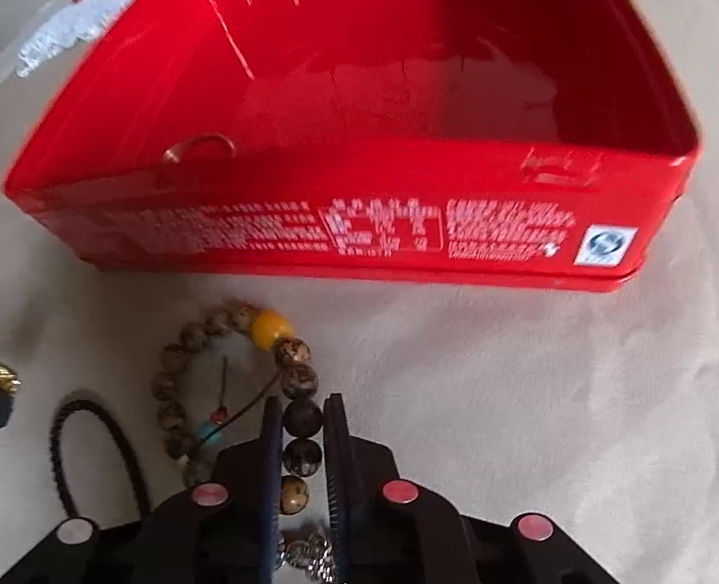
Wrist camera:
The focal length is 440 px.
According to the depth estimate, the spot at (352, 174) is 107 millimeters from the camera.
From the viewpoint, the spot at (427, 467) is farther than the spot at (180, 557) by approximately 71 millimeters.
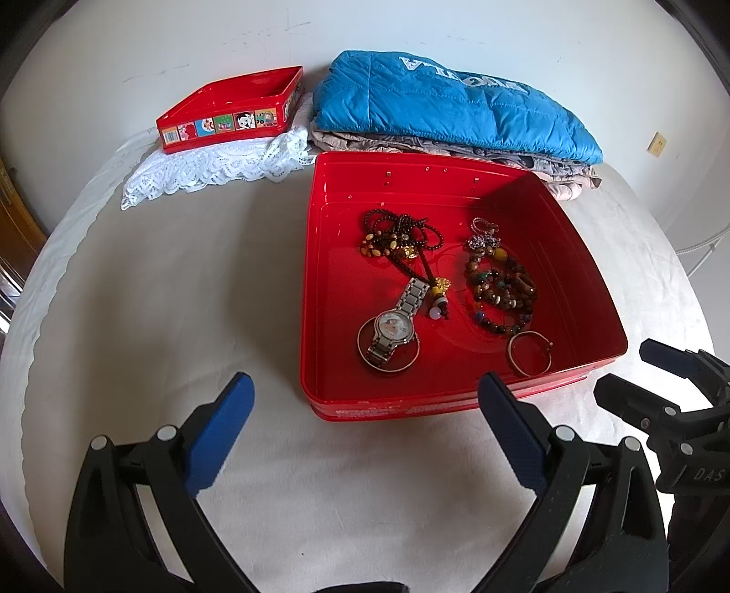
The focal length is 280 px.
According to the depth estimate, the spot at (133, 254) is 253 millimeters from the camera.
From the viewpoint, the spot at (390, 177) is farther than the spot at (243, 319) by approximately 56 millimeters.
